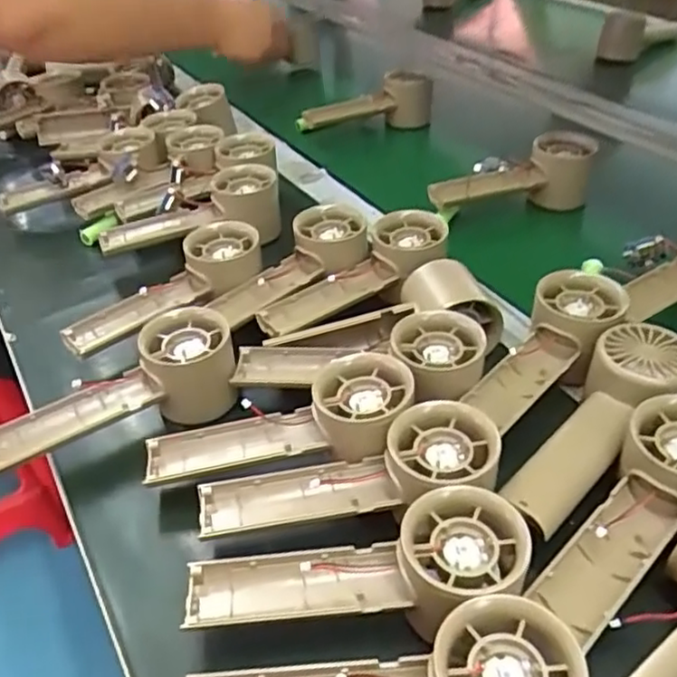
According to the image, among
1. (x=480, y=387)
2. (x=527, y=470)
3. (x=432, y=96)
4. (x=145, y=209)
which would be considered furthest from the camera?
(x=432, y=96)

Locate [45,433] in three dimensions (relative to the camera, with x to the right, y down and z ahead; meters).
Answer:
(-0.175, 0.057, 0.412)

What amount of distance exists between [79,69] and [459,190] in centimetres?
50.1

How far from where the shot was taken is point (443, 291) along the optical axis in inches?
19.39

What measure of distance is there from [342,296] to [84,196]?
295mm

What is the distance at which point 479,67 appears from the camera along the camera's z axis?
3.217 ft

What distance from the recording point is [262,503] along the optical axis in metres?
0.37

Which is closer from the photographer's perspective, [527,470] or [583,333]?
[527,470]

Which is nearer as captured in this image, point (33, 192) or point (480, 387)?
point (480, 387)

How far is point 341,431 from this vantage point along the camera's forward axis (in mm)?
371

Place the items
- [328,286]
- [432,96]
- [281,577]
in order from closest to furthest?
[281,577] → [328,286] → [432,96]

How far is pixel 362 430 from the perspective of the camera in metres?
0.37

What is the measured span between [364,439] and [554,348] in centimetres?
15.0

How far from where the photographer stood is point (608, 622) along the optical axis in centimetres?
30.0

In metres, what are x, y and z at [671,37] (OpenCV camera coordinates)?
(0.490, -0.444, 1.013)

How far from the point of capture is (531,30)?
1.67 metres

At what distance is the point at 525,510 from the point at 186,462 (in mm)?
193

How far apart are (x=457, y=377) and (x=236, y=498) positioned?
0.14 m

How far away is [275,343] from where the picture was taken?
464 mm

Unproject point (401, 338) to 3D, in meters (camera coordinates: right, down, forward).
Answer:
(0.039, 0.000, 0.427)

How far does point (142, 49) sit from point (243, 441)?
0.63m

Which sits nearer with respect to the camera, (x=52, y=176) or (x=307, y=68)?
(x=52, y=176)

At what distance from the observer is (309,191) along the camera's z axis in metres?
0.71
